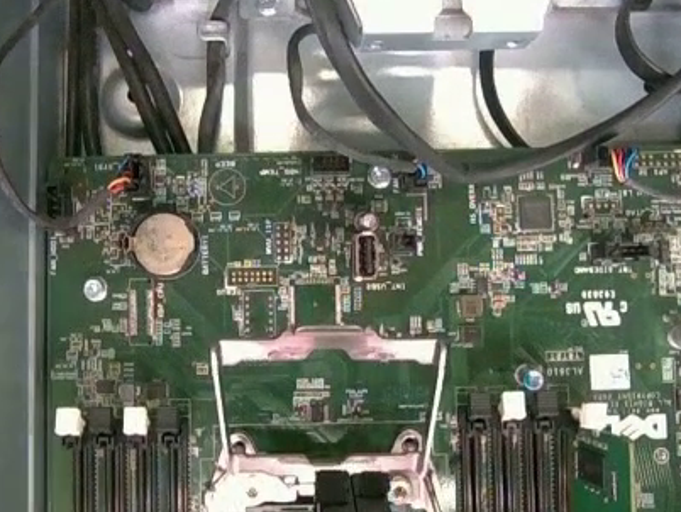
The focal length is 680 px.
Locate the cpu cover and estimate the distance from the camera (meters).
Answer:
(327, 345), 0.212 meters

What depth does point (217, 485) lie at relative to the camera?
0.212m

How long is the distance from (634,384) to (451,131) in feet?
0.342

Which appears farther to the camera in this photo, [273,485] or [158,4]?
[158,4]

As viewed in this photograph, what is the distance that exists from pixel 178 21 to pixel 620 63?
0.161 meters

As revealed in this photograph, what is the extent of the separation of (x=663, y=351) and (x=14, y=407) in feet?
0.679

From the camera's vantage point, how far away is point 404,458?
0.682ft

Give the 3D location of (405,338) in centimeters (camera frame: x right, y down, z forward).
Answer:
(2.1, 2.7, 22.3)

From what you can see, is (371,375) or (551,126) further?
(551,126)

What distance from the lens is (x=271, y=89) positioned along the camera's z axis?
0.238m

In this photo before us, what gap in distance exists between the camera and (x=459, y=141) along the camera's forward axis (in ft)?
0.786

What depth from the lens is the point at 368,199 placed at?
224mm

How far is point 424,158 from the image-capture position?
0.193m

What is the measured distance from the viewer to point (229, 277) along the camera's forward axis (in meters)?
0.221

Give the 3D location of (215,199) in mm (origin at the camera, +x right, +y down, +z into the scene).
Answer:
(-41, -19, 222)

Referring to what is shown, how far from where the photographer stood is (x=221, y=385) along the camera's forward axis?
0.207 m

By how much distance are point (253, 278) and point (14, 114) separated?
9.0cm
